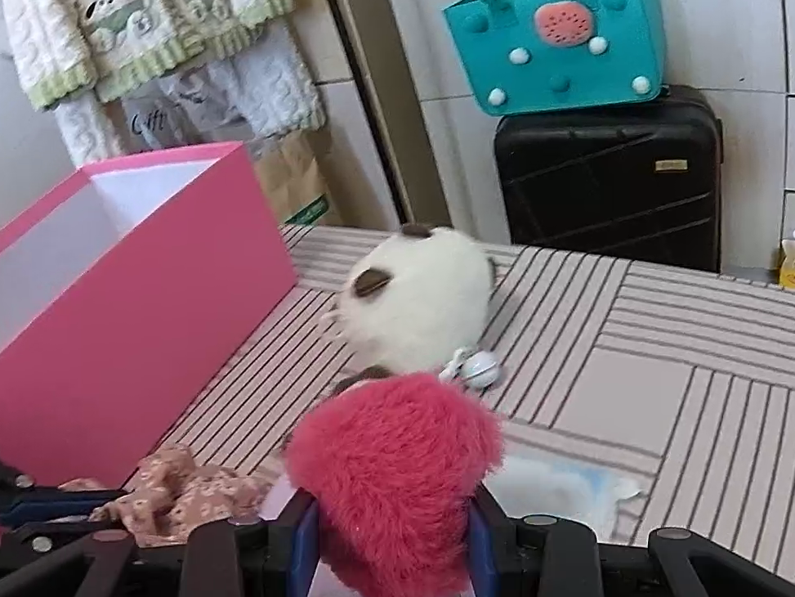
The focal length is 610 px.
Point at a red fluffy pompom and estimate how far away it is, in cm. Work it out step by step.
Location: (397, 472)
Edge pixels: (355, 590), (416, 374)
Size in pixels = sqrt((416 - 355)^2 + (590 - 374)^2) = 224 px
True size ≈ 5.4 cm
Depth = focal length * true size / size in pixels = 610 * 5.4 / 224 = 14.7 cm
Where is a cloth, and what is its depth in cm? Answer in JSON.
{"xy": [193, 496], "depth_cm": 21.8}
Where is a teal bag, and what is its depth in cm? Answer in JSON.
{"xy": [560, 38], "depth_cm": 71.8}
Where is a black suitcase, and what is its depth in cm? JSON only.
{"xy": [609, 177], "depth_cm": 80.1}
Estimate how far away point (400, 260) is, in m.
0.277
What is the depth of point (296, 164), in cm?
123.5
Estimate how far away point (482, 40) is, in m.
0.777
